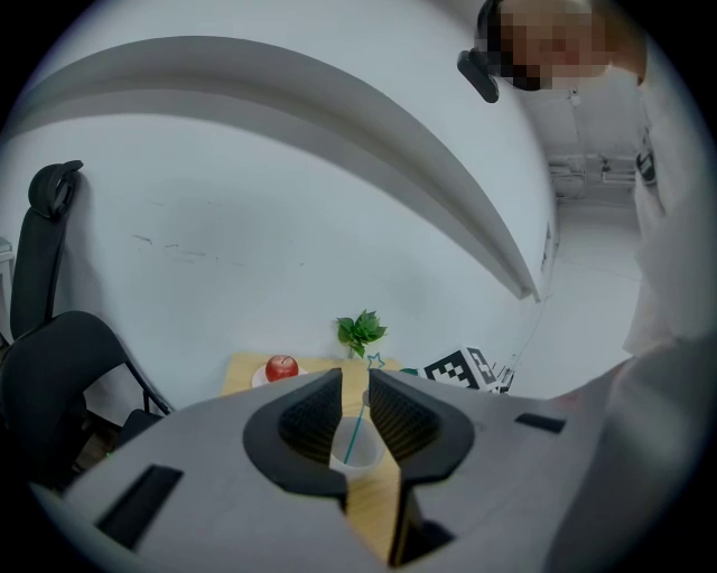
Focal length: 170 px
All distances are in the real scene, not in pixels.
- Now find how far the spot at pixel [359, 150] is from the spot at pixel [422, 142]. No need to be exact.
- 20 cm
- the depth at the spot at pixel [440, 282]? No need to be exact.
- 74 cm
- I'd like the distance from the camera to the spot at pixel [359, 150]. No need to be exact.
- 45 cm
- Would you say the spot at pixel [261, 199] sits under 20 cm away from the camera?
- No
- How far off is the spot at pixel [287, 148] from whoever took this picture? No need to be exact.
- 37 cm
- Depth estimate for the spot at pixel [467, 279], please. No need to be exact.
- 84 cm
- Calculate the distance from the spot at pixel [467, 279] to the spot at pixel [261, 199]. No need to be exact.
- 99 cm
